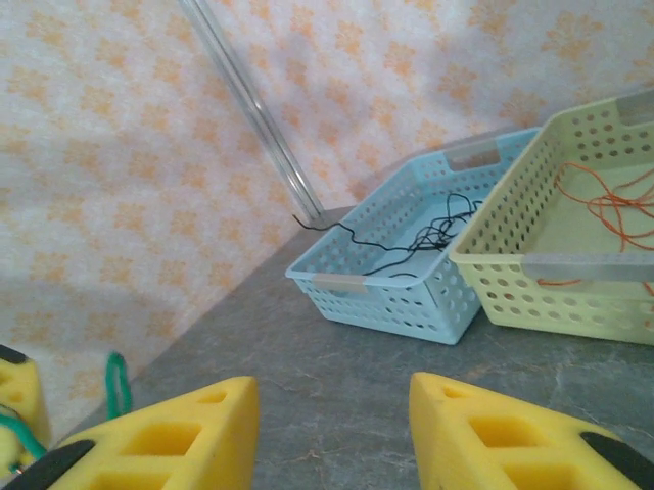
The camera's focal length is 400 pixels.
Which is nearer to the camera, would you say: the bench at pixel (347, 379) or the point at (82, 33)?
Options: the bench at pixel (347, 379) | the point at (82, 33)
Answer: the bench at pixel (347, 379)
How much distance separates the camera from the point at (382, 188)?
Options: 22.7 in | 15.7 in
Answer: 22.7 in
The point at (572, 155) vs the point at (552, 432): how much deeper into the scene is the first?
Options: 16.3 in | 7.6 in | 34.7 in | 74.0 in
Answer: 16.3 in
Please tell me the depth of the point at (360, 301) as seen from the camera.
Options: 15.9 in | 8.8 in
Answer: 15.9 in
If you measured from the camera, would the point at (51, 335) or the point at (616, 398) be closer?
Options: the point at (616, 398) | the point at (51, 335)
Answer: the point at (616, 398)
